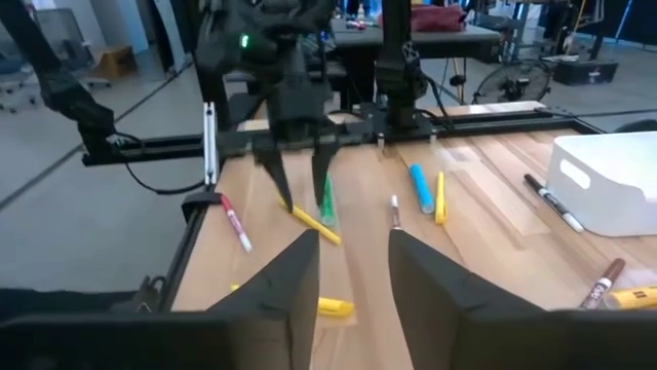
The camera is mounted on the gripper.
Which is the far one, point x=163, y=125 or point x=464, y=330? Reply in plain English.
In terms of distance to the camera, between point x=163, y=125 and point x=464, y=330 the larger belongs to point x=163, y=125.
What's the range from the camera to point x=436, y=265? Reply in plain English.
Measured from the camera, point x=436, y=265 is 0.08 m away.
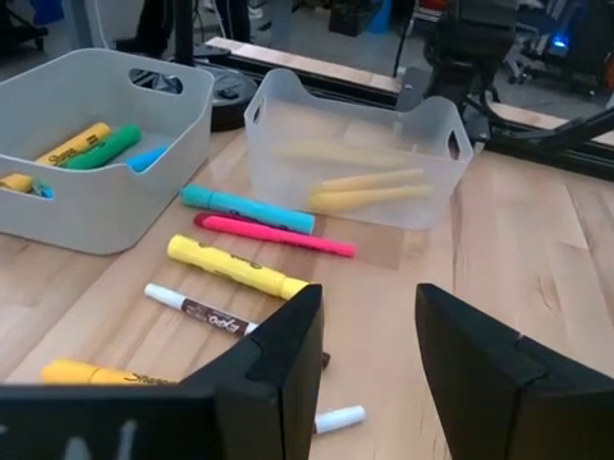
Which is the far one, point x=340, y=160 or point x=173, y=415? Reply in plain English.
In terms of distance to the camera, between point x=340, y=160 and point x=173, y=415 the larger belongs to point x=340, y=160.
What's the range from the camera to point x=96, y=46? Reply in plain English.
Measured from the camera, point x=96, y=46 is 2.50 m away.
